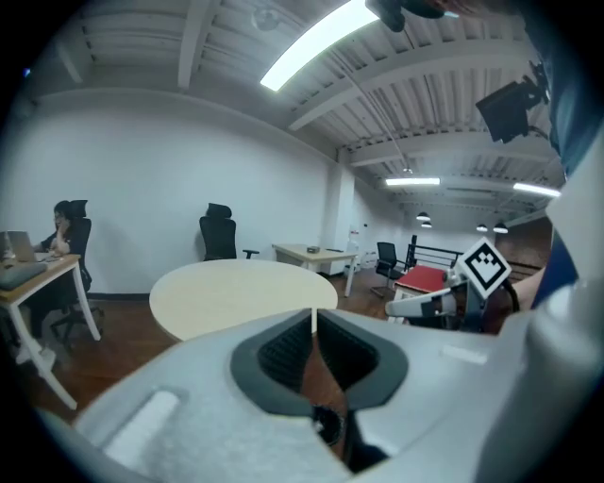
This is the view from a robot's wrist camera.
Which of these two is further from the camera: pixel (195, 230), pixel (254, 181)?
pixel (254, 181)
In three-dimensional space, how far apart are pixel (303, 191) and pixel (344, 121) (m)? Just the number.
1.29
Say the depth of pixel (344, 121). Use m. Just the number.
1.74
